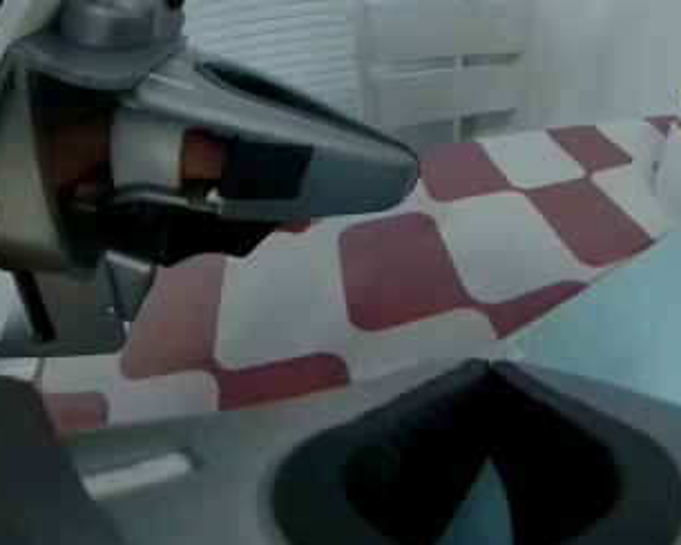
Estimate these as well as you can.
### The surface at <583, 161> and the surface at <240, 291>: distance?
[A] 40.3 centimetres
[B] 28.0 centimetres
B

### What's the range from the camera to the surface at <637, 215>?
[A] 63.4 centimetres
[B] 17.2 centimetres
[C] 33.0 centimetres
B

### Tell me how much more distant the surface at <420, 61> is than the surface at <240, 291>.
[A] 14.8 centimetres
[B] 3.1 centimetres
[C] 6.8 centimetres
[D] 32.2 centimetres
D

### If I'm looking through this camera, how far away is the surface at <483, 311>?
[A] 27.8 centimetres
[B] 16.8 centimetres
B

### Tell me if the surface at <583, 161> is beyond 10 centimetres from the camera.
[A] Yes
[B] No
A

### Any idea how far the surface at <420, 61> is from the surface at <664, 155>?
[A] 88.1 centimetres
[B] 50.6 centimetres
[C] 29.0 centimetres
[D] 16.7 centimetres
B

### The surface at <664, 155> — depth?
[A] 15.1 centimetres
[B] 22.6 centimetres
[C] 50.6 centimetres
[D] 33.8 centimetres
A

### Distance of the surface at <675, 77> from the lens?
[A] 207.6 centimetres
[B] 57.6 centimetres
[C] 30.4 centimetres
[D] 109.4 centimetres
C

